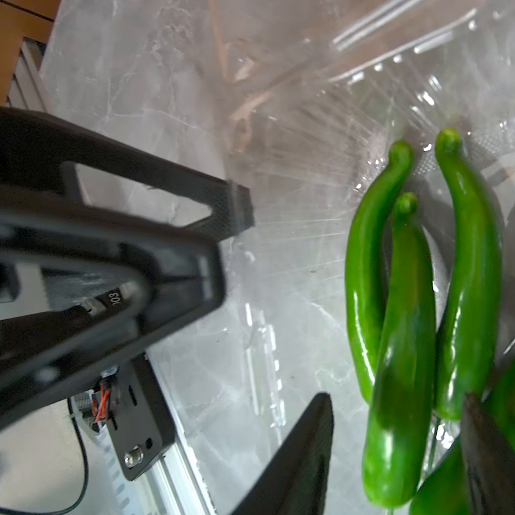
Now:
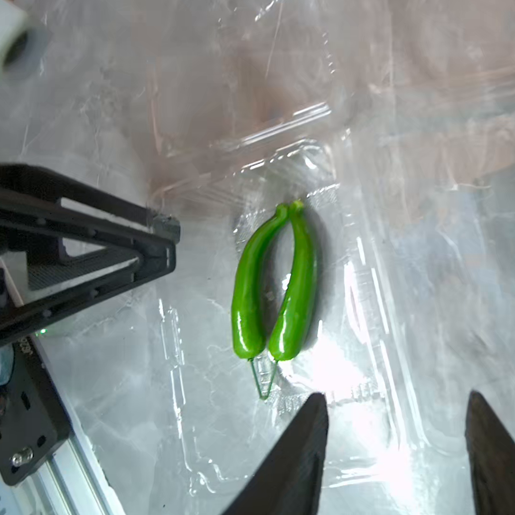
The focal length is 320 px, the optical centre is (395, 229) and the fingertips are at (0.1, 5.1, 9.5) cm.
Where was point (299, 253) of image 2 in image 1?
[467, 226]
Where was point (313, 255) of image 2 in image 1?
[494, 227]
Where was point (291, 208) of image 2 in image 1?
[432, 146]
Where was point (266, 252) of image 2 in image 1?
[386, 229]
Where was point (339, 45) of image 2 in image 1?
out of view
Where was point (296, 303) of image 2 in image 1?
[471, 322]
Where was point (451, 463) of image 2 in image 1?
out of view
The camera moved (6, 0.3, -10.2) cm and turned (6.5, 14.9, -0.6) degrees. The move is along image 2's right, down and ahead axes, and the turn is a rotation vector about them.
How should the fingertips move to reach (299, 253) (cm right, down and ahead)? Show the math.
In image 1: (467, 226)
Lens distortion: small
Without the rotation = (467, 226) rotated by (-6.5, -14.9, 0.6) degrees = (383, 263)
Parallax in x = 383 − 299 = 84 px
Pixels from centre = 383 − 395 = -12 px
Depth = (focal length × move right − pixels from centre × move ahead) / parallax = (320 × 6 − (-12) × (-10.2)) / 84 = (1920 − 122.4) / 84 = 1797.6 / 84 = 21.4 cm
Right of the camera = (x − centre x) × depth / focal length = (299 − 395) × 21.4 / 320 = -6.4 cm
Down from the camera = (y − centre y) × depth / focal length = (253 − 229) × 21.4 / 320 = 1.6 cm
From the fingertips = (right, down, depth) − fingertips = (-6.4, 1.6, 21.4) − (0.1, 5.1, 9.5) = (-6.5, -3.5, 11.9) cm
Between the fingers? no
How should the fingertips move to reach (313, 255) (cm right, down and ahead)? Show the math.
In image 1: (494, 227)
Lens distortion: small
Without the rotation = (494, 227) rotated by (-6.5, -14.9, 0.6) degrees = (408, 263)
Parallax in x = 408 − 313 = 95 px
Pixels from centre = 408 − 395 = 13 px
Depth = (focal length × move right − pixels from centre × move ahead) / parallax = (320 × 6 − 13 × (-10.2)) / 95 = (1920 − (-132.6)) / 95 = 2052.6 / 95 = 21.6 cm
Right of the camera ≈ -5.5 cm
Down from the camera ≈ 1.6 cm
From the fingertips = (right, down, depth) − fingertips = (-5.5, 1.6, 21.6) − (0.1, 5.1, 9.5) = (-5.6, -3.5, 12.1) cm
Between the fingers? no
